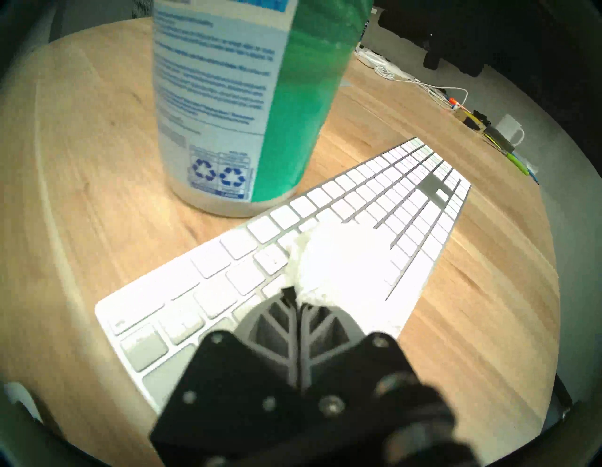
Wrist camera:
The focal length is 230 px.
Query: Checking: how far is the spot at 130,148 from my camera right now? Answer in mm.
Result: 164
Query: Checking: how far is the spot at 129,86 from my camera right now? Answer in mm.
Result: 220
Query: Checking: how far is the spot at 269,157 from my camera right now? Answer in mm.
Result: 119
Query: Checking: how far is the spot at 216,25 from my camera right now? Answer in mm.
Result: 68
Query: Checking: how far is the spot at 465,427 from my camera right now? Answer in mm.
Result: 107
